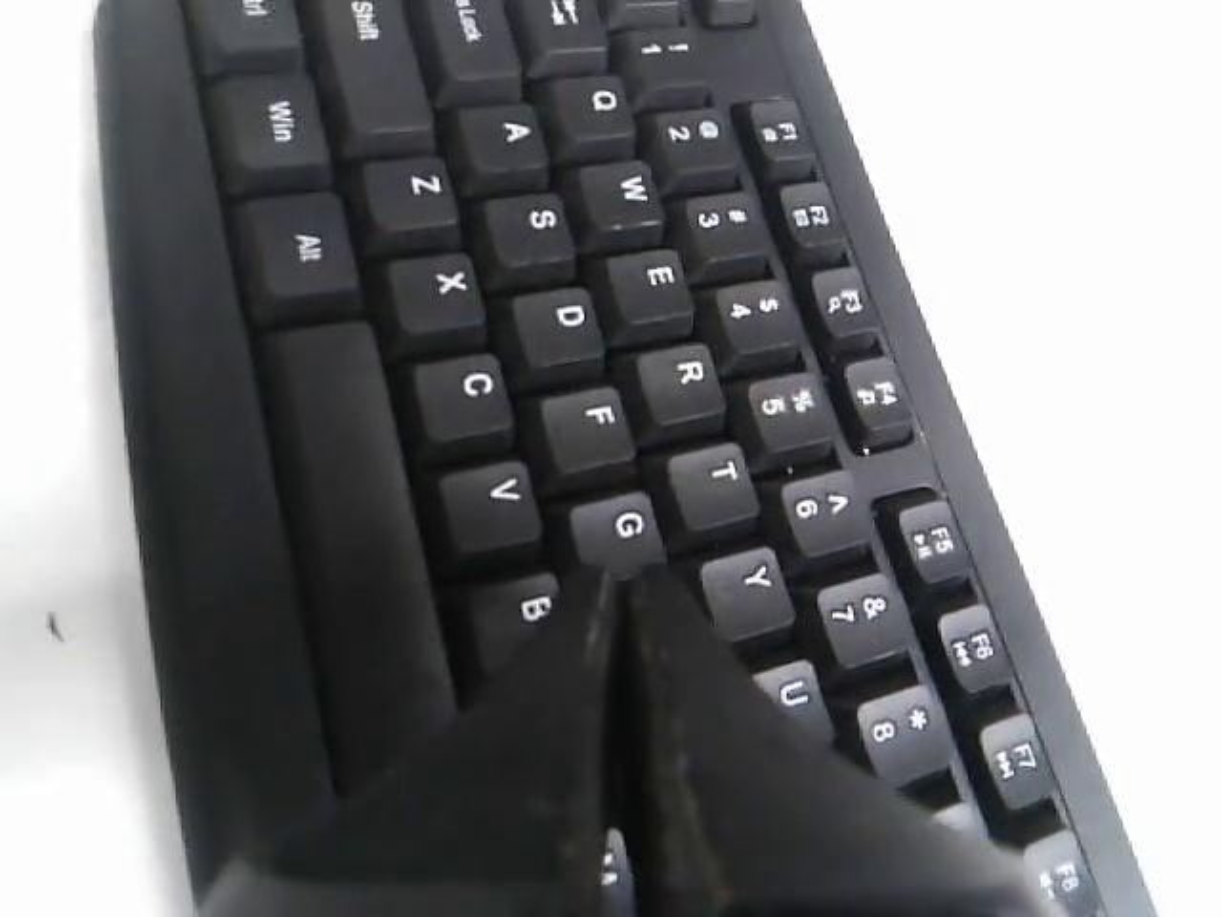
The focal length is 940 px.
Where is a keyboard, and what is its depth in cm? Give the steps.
Position in the image: (506, 295)
Edge pixels: (130, 458), (976, 458)
Span in the image = 976 − 130 = 846 px
Physical span ≈ 15.0 cm
Distance = focal length × physical span ÷ span in the image = 940 × 15.0 ÷ 846 = 16.7 cm
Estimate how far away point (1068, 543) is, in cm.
21.1
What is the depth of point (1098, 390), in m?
0.227
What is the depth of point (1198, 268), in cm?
25.0
